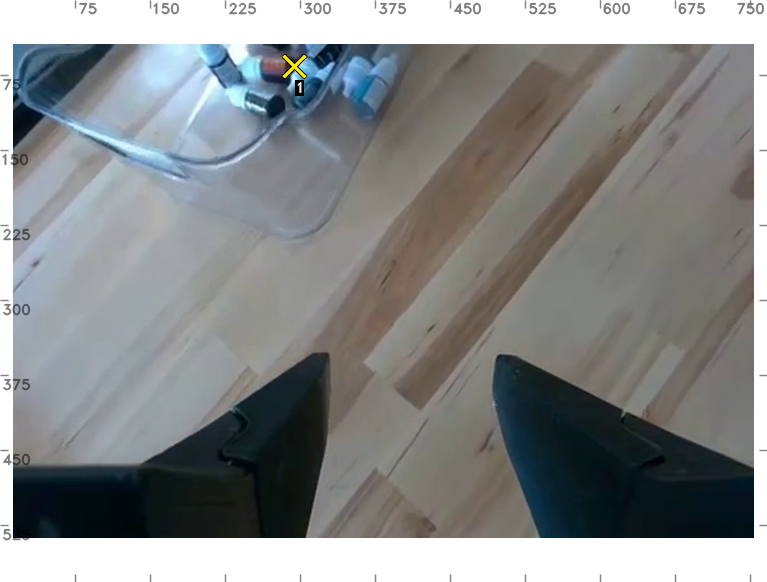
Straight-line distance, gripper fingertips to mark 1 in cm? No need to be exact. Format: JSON {"result_cm": 30}
